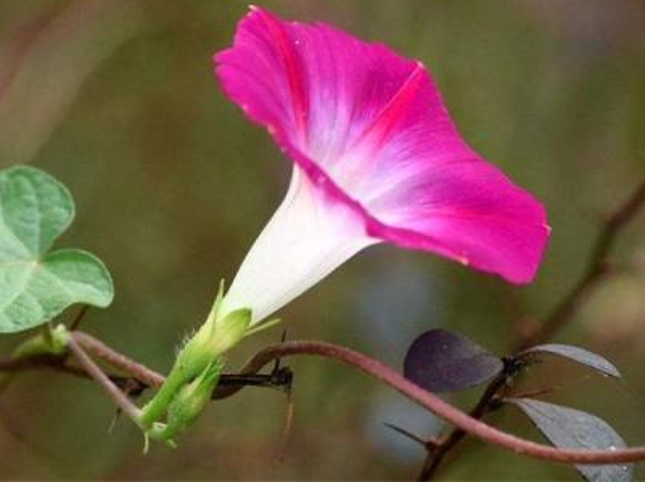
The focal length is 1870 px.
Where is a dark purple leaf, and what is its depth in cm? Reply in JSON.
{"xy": [449, 362], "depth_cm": 26.3}
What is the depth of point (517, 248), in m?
0.26
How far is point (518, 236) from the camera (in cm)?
26.3
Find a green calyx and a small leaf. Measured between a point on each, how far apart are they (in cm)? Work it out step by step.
Green calyx: pixel (193, 375), depth ≈ 26.4 cm
Small leaf: pixel (576, 357), depth ≈ 25.9 cm
Difference across the image ≈ 5.3 cm
Depth difference = 26.4 − 25.9 = 0.5 cm
Total distance = √(difference across the image² + depth difference²) = √(5.3² + 0.5²) = 5.3 cm
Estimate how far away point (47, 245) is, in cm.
30.0
